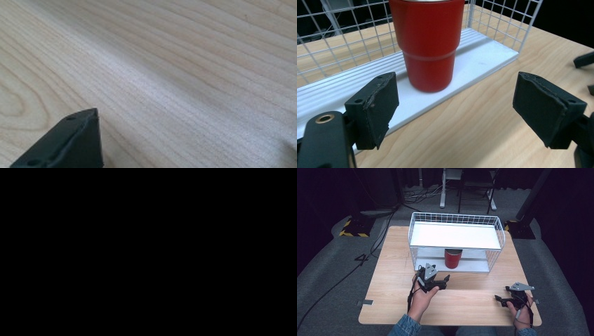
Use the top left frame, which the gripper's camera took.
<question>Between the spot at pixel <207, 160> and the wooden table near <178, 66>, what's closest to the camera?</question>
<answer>The spot at pixel <207, 160></answer>
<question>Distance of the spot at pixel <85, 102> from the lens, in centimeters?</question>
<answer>15.3 cm</answer>
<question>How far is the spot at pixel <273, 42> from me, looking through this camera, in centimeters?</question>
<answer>16.3 cm</answer>
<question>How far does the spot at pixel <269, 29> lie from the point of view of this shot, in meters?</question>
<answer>0.170 m</answer>
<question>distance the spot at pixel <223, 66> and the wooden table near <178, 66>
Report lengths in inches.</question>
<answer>1.1 in</answer>
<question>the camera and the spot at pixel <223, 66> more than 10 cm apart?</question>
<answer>Yes</answer>
